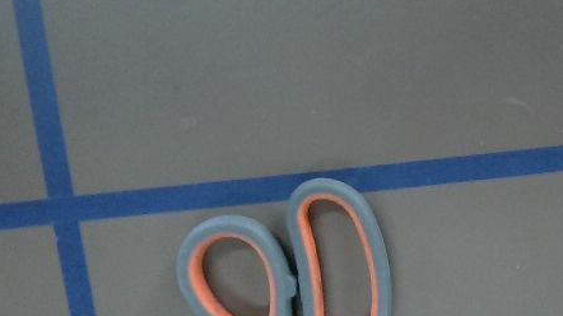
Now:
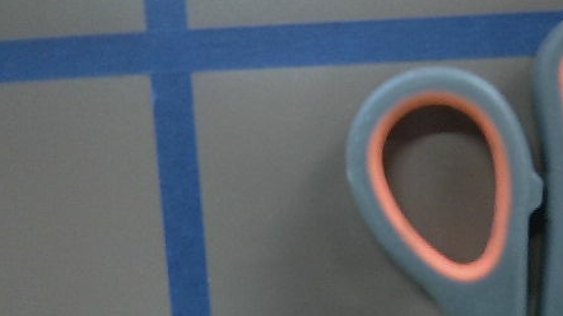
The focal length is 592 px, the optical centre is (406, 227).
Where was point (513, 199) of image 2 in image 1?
[276, 293]
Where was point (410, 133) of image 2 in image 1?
[218, 251]
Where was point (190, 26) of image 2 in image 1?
[75, 193]
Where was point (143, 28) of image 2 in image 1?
[45, 197]
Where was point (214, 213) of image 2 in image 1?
[102, 306]
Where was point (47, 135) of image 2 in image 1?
out of view
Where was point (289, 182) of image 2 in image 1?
[147, 285]
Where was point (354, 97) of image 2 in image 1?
[183, 231]
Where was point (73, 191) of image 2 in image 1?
[10, 299]
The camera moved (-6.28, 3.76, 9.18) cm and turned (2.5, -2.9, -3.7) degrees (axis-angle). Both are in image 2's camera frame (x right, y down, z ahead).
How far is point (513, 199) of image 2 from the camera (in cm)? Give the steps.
In image 1: (276, 293)
Lens distortion: small
Without the rotation = (276, 293) rotated by (-2.5, 2.9, 3.7) degrees = (302, 311)
Shift in x = 302 - 513 = -211 px
Pixels from centre = 302 - 406 = -104 px
Depth = (focal length · move right - pixels from centre · move ahead) / shift = (592 · (-6.28) - (-104) · 9.18) / (-211) = (-3717.76 - (-954.72)) / (-211) = -2763.04 / (-211) = 13.1 cm
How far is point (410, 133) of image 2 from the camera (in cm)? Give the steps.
In image 1: (218, 251)
Lens distortion: small
Without the rotation = (218, 251) rotated by (-2.5, 2.9, 3.7) degrees = (248, 265)
Shift in x = 248 - 410 = -162 px
Pixels from centre = 248 - 406 = -158 px
Depth = (focal length · move right - pixels from centre · move ahead) / shift = (592 · (-6.28) - (-158) · 9.18) / (-162) = (-3717.76 - (-1450.44)) / (-162) = -2267.32 / (-162) = 14.0 cm
